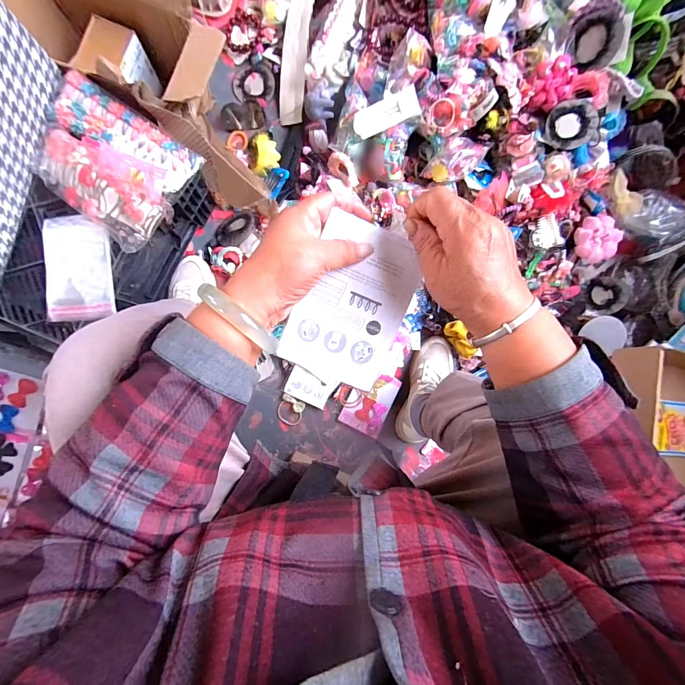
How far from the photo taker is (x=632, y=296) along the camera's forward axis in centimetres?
87.2

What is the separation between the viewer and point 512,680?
152 mm

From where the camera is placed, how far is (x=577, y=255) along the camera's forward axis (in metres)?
0.775

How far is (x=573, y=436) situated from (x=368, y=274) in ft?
0.664

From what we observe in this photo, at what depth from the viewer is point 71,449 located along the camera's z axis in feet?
0.756

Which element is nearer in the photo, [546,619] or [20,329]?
[546,619]

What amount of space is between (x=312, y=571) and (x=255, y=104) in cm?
86.8

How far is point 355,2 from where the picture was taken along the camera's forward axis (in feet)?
2.301

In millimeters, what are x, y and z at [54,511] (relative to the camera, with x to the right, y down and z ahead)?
(-182, 107, 214)

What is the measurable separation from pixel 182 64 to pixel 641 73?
91.7 cm

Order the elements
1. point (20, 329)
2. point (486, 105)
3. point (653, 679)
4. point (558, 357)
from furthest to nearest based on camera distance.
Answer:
point (486, 105) → point (20, 329) → point (558, 357) → point (653, 679)

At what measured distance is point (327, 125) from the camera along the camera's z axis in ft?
2.458

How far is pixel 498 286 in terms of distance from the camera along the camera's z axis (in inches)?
9.79

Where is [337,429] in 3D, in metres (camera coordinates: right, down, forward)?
(-0.011, 0.199, 0.775)

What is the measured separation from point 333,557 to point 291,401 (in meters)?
0.534

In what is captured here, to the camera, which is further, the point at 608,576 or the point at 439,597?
the point at 608,576

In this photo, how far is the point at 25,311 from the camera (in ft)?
1.888

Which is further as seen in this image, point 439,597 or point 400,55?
point 400,55

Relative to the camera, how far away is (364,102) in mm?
710

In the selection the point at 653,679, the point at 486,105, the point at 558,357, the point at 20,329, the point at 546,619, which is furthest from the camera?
the point at 486,105

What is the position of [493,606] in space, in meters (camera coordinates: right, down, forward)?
(0.082, 0.143, 0.184)

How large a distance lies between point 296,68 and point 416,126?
0.986ft

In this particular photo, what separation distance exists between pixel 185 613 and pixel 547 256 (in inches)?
34.94
